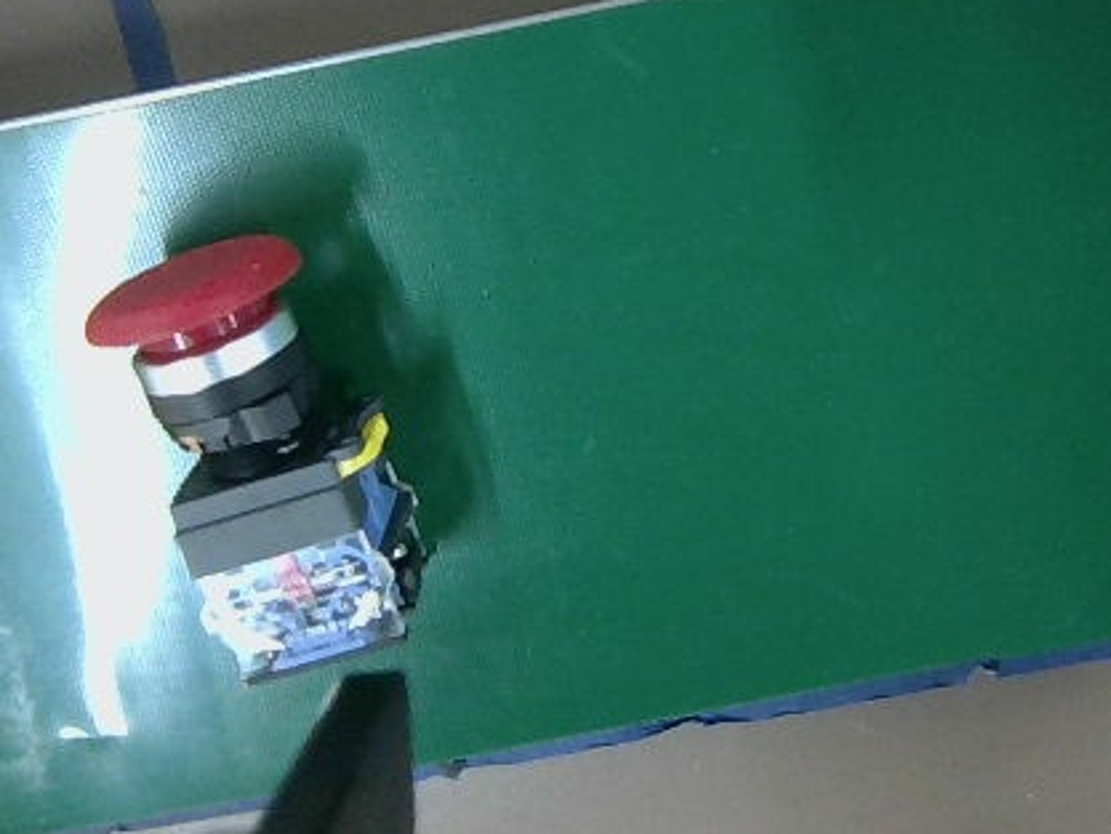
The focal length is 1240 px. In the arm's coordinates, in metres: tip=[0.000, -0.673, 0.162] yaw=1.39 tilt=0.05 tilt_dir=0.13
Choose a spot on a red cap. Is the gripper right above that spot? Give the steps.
Red cap: at (198, 297)
Going straight down, the gripper lands at: (739, 452)
Gap right in the picture ≈ -0.095 m
Gap up in the picture ≈ 0.041 m
Picture right, in the arm's axes = (cos(yaw), sin(yaw)) = (cos(1.39), sin(1.39)) = (0.180, 0.984)
Picture up, in the arm's axes = (-sin(yaw), cos(yaw)) = (-0.984, 0.180)
Move = gap right · picture right + gap up · picture up = -0.095 · (0.180, 0.984) + 0.041 · (-0.984, 0.180) = (-0.057, -0.086) m
Goal = tip + move = (0.000, -0.673) + (-0.057, -0.086) = (-0.057, -0.759) m
Length of the move = √((-0.057)² + (-0.086)²) = 0.103 m
Lined up (within 0.02 m)? 0.103 ≥ 0.02, so no
